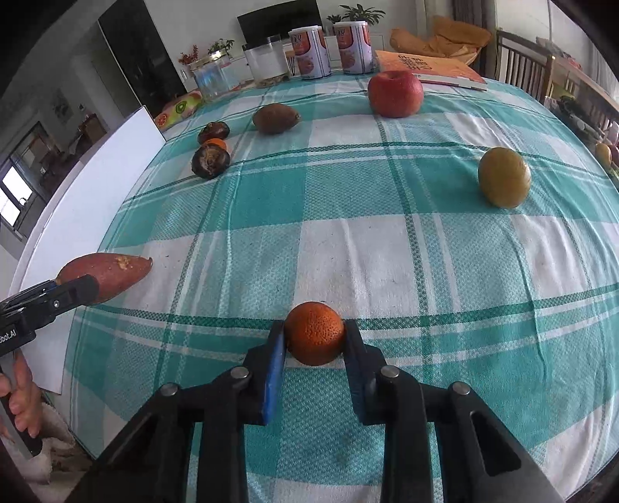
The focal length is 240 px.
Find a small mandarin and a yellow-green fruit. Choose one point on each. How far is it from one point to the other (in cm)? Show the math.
Small mandarin: at (315, 333), depth ≈ 10.7 cm
Yellow-green fruit: at (503, 177), depth ≈ 12.3 cm
Offset in the image plane ≈ 16.8 cm
Depth offset = 12.3 - 10.7 = 1.6 cm
Total distance = √(offset in the image plane² + depth offset²) = √(16.8² + 1.6²) = 16.9 cm
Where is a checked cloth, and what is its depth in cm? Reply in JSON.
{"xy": [387, 240], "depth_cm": 15.5}
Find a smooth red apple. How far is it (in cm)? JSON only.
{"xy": [394, 93], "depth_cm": 20.0}
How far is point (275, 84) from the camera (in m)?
0.390
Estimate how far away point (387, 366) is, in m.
0.080
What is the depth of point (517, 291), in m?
0.114
